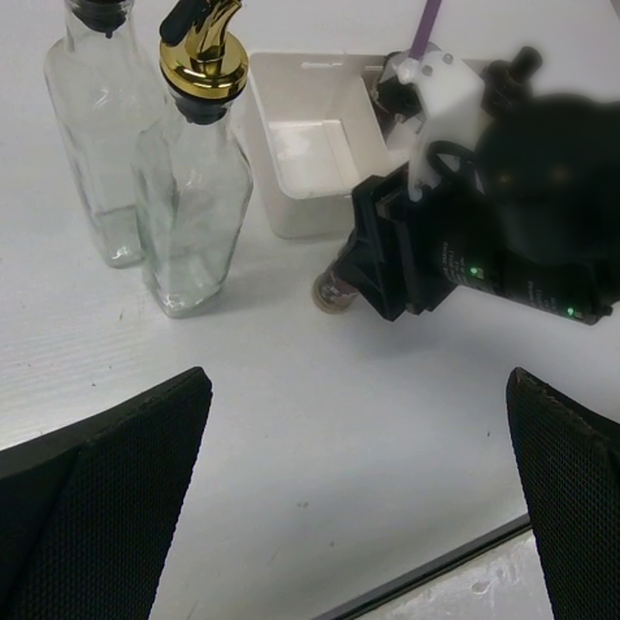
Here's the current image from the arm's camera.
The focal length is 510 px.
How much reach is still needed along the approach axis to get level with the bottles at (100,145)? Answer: 16.3 cm
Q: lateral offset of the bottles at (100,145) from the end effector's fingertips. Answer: left by 14.5 cm
